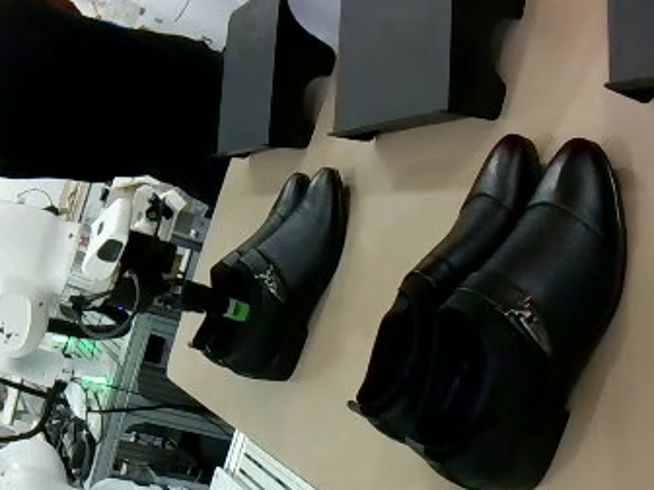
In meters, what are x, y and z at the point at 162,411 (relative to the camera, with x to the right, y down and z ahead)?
(-0.503, 0.503, 2.071)

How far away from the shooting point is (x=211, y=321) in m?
0.859

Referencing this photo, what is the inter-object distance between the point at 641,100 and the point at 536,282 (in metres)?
0.177

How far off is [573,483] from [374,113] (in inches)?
17.08

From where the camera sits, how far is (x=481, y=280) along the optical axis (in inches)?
18.86

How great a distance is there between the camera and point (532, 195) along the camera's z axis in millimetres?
560

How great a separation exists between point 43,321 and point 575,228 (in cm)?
55.1

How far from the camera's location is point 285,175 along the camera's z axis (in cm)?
104.7

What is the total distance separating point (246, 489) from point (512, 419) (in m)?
0.769

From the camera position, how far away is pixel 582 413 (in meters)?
0.471

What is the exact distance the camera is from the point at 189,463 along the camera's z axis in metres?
2.548

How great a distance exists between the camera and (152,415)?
205.4cm

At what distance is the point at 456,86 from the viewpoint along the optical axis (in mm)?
635

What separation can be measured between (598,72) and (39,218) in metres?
0.584

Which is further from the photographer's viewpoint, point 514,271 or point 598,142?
point 598,142

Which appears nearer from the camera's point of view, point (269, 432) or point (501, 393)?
point (501, 393)

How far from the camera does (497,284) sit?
18.47 inches

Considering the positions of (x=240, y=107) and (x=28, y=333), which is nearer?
(x=28, y=333)

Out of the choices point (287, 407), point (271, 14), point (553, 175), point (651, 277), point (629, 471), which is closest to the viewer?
point (629, 471)

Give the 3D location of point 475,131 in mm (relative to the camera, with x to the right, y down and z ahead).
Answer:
(147, -115, 687)

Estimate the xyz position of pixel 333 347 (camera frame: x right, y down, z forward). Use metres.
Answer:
(0.008, 0.114, 0.782)

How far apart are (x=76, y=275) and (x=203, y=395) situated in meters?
0.375

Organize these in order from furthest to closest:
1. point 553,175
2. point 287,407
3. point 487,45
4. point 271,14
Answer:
1. point 271,14
2. point 287,407
3. point 487,45
4. point 553,175
